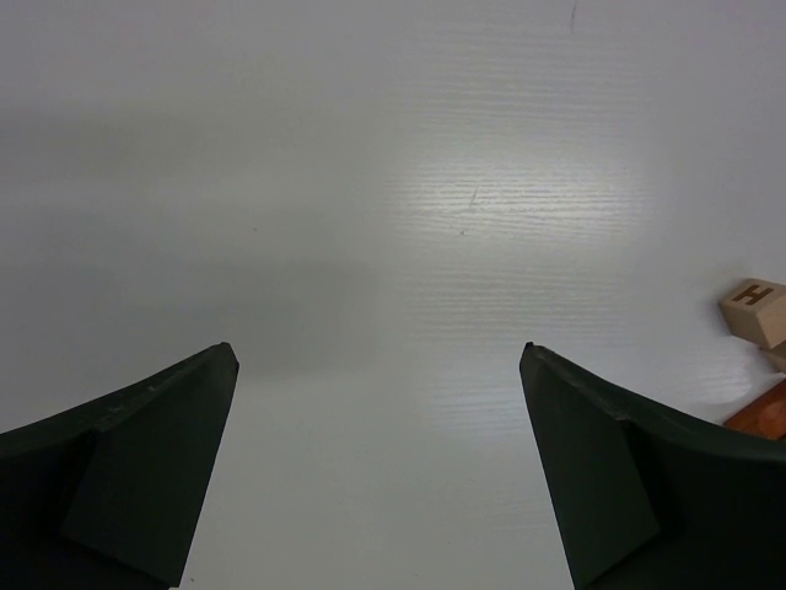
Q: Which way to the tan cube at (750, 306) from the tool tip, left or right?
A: I'd say right.
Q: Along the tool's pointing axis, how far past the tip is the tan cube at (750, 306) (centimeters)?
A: Approx. 10.4 cm.
